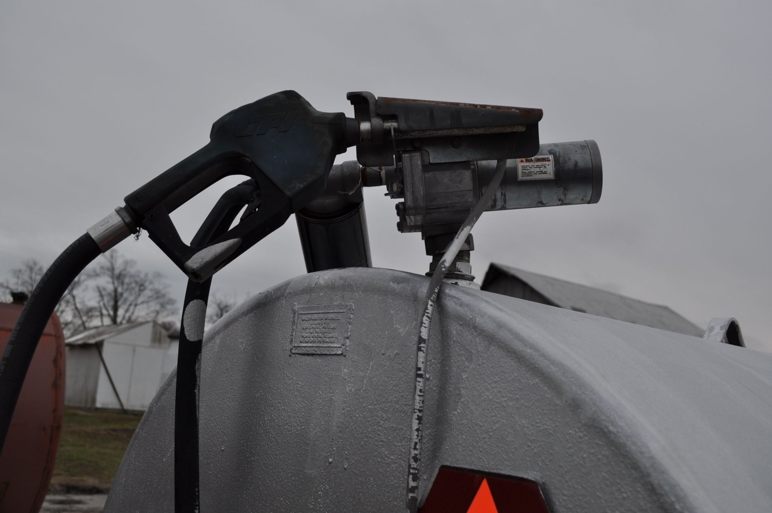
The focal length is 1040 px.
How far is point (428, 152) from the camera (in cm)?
123.1
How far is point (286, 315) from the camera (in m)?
1.238
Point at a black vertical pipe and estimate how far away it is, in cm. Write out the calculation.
Position in the image: (336, 223)
Endpoints: (329, 268), (346, 162)
Size in pixels = sqrt((346 - 329)^2 + (268 - 162)^2) = 107 px
Actual size ≈ 14.0 cm
Depth = focal length * actual size / size in pixels = 1040 * 14.0 / 107 = 136.1 cm
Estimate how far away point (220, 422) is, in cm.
124.4
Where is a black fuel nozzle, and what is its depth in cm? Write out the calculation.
Position in the image: (250, 153)
Endpoints: (150, 239), (343, 114)
Size in pixels = sqrt((343 - 150)^2 + (239 - 114)^2) = 230 px
Actual size ≈ 27.1 cm
Depth = focal length * actual size / size in pixels = 1040 * 27.1 / 230 = 122.5 cm
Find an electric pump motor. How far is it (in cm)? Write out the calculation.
Position in the image: (471, 180)
Endpoints: (366, 184), (600, 171)
Size in pixels = sqrt((600 - 366)^2 + (184 - 171)^2) = 234 px
Actual size ≈ 28.7 cm
Depth = focal length * actual size / size in pixels = 1040 * 28.7 / 234 = 127.6 cm
